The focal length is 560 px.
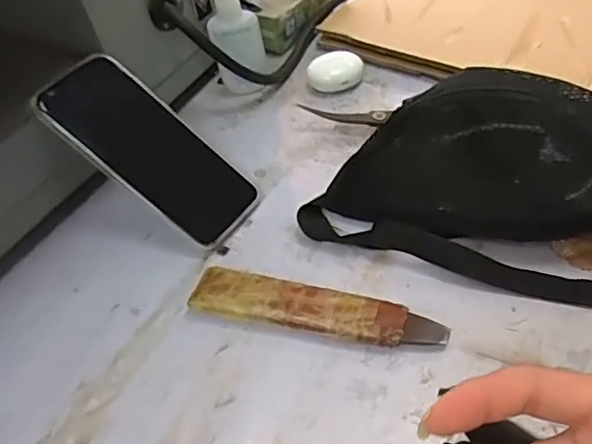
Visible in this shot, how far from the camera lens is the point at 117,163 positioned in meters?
0.472

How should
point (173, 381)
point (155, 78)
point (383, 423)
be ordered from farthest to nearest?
point (155, 78) → point (173, 381) → point (383, 423)

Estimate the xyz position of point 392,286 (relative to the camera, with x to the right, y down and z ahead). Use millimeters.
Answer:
(76, 51, 429)

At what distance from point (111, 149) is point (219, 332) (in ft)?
0.548

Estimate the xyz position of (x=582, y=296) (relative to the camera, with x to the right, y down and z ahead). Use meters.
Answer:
(0.215, 0.056, 0.388)

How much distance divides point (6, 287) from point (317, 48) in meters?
0.388

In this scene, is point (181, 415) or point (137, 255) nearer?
point (181, 415)

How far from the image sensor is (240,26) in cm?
57.6

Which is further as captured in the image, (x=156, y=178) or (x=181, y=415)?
(x=156, y=178)

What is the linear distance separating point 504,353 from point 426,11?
430mm

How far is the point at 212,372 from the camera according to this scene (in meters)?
0.402

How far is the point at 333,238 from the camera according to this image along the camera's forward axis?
1.502 ft

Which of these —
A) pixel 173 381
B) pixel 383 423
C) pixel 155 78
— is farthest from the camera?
pixel 155 78

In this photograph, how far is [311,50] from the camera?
660 millimetres

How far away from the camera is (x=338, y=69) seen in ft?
1.953

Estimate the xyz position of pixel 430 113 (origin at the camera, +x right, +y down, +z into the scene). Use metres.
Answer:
(0.104, -0.081, 0.427)

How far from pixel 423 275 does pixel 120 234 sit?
25.5 cm

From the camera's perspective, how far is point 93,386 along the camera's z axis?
408 mm

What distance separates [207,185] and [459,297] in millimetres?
228

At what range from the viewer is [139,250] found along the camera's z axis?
1.614ft

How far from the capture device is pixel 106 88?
0.494m

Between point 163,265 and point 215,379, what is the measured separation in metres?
0.119

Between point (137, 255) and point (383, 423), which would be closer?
point (383, 423)
